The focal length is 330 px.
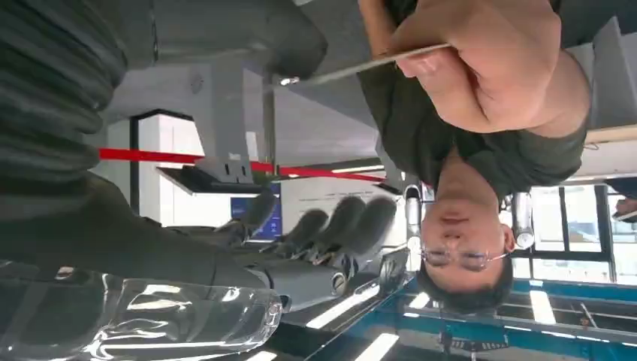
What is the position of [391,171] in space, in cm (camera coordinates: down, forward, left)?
(-13.4, 350.0, -78.2)

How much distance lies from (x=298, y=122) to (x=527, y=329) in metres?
3.48

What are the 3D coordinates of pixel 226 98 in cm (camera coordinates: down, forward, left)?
(-40.2, 153.8, 43.9)

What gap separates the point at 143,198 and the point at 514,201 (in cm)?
344.7

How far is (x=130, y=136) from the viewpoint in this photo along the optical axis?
3.61m

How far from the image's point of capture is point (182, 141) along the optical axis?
3.60 m

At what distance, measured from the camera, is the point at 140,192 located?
11.642 feet

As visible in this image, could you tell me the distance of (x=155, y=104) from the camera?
323.4 centimetres

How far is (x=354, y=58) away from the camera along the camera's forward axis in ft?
8.37

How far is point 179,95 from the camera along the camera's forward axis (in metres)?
3.03

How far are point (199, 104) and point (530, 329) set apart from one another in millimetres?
3818

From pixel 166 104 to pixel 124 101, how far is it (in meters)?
0.37

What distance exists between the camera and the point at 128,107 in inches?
128.10

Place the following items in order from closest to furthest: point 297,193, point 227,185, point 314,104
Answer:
point 227,185 → point 314,104 → point 297,193

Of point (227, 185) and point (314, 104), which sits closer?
point (227, 185)

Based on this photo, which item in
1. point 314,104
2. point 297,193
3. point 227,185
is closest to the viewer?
point 227,185

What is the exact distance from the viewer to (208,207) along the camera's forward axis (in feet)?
12.65

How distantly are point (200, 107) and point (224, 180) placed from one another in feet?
1.24

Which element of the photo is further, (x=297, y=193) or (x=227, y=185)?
(x=297, y=193)

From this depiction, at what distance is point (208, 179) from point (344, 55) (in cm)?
159.7

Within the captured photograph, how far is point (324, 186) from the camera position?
7823 mm

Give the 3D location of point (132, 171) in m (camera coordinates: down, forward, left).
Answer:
(-0.131, 3.621, 2.094)

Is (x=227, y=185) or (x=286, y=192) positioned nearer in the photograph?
(x=227, y=185)
